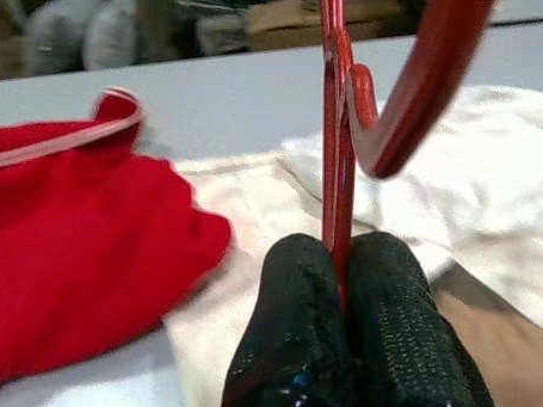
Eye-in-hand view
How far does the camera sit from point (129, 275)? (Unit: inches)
Looks like 10.1 in.

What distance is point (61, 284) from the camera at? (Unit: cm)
I'd estimate 25.7 cm.

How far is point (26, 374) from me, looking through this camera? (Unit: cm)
It's about 25.0 cm away.

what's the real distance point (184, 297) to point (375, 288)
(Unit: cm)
Around 20.7 cm, point to point.

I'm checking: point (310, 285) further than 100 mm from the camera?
no

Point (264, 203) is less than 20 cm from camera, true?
no

